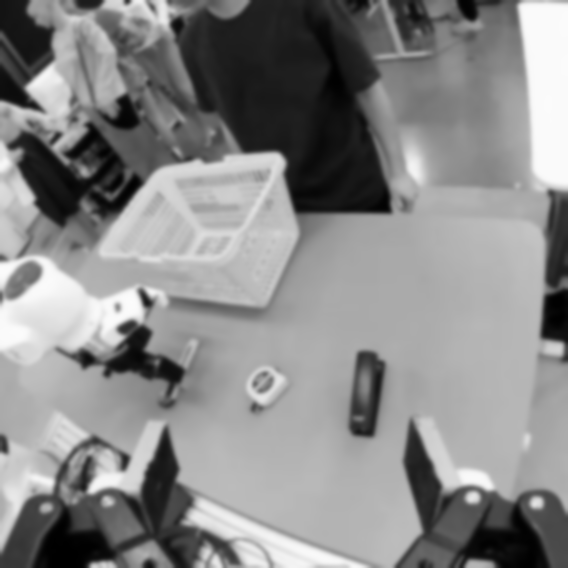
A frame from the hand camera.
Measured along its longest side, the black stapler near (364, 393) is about 12.0 cm.
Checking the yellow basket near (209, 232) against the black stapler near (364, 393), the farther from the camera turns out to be the yellow basket.
